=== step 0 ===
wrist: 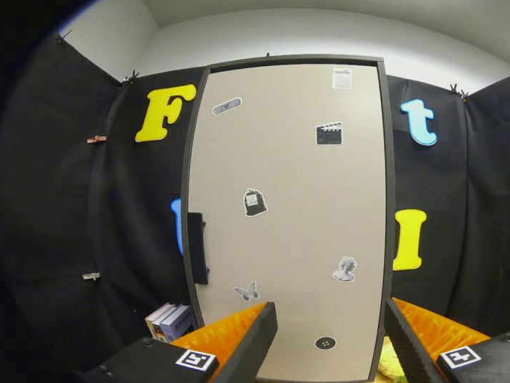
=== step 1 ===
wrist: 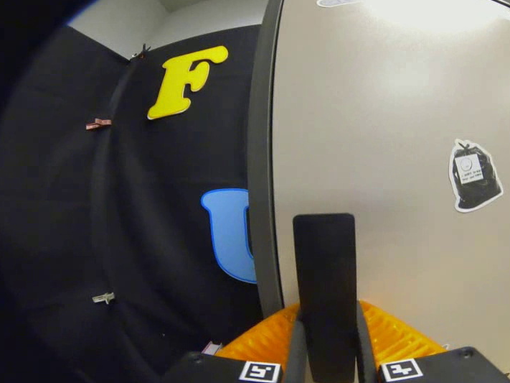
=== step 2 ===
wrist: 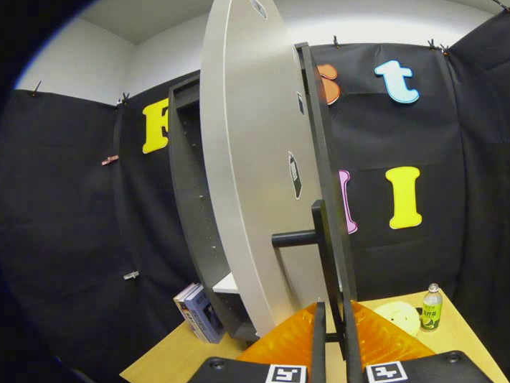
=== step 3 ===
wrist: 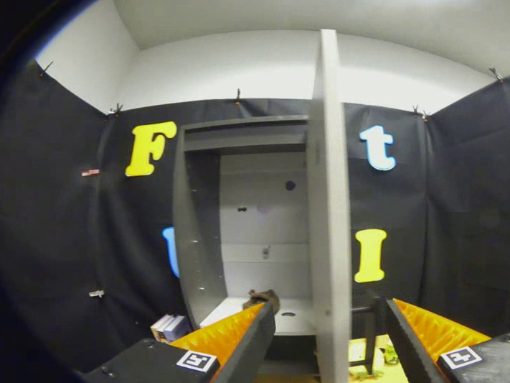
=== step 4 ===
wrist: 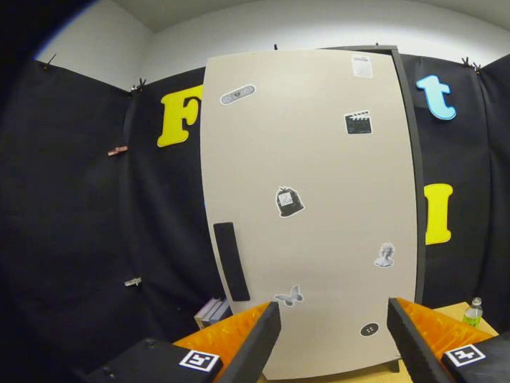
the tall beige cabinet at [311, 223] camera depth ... 36.3 centimetres.
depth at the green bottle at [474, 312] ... 39.3 centimetres.
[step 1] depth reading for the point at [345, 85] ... 15.4 centimetres.
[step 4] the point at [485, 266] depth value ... 69.1 centimetres.
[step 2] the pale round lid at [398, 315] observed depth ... 46.0 centimetres.
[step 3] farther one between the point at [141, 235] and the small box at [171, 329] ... The point at [141, 235].
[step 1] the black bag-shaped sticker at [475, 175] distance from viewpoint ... 11.5 centimetres.
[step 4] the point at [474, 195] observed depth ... 71.4 centimetres.
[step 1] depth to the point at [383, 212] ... 14.1 centimetres.
